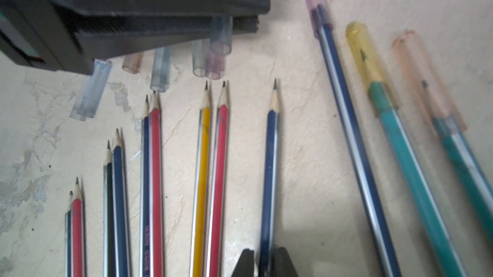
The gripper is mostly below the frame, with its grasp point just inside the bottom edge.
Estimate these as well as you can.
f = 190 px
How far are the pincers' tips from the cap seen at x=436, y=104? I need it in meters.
0.104 m.
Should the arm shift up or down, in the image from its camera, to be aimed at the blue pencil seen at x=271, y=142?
Up.
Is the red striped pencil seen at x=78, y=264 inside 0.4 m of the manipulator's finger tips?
Yes.
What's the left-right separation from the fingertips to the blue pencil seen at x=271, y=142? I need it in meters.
Right: 0.003 m.
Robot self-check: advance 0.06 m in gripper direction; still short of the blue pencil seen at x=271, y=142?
No.
